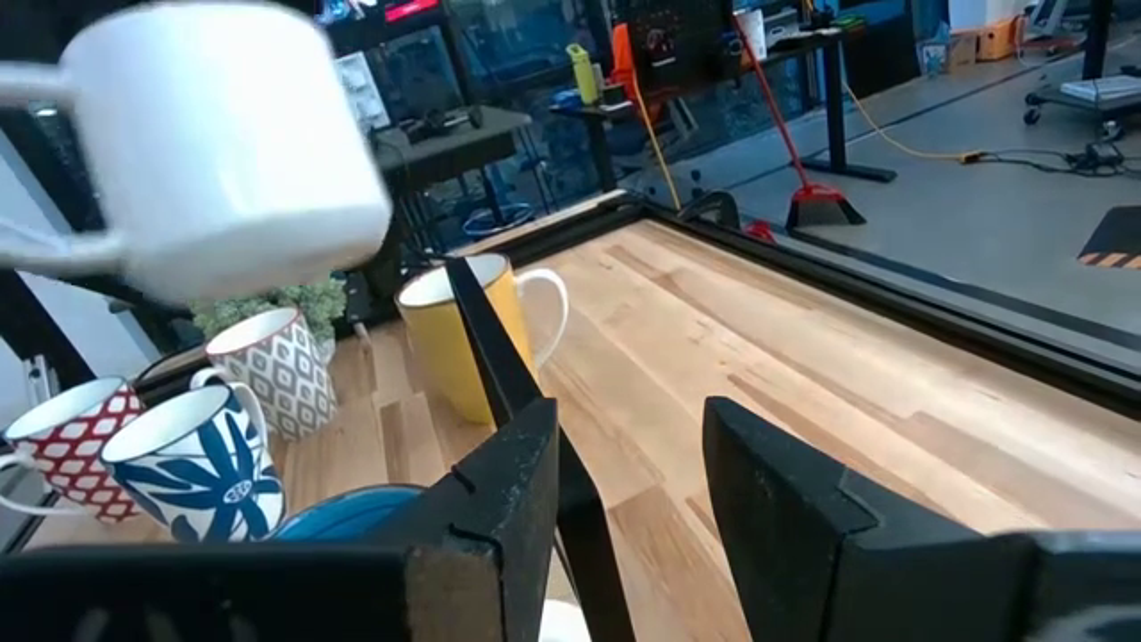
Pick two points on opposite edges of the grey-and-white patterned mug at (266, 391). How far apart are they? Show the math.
Real size ≈ 11.6 cm
Edge pixels: (237, 325), (287, 439)
Size in the image = √((287 - 237)² + (439 - 325)²) = 124 px
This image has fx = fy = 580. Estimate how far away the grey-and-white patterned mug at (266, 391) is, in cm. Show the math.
Depth = focal length · real size / size in the image = 580 · 11.6 / 124 = 54.3 cm
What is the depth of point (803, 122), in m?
3.99
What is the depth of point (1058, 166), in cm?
267.4
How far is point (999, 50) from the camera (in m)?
4.20
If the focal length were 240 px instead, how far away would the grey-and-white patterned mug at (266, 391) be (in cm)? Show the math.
Depth = focal length · real size / size in the image = 240 · 11.6 / 124 = 22.5 cm
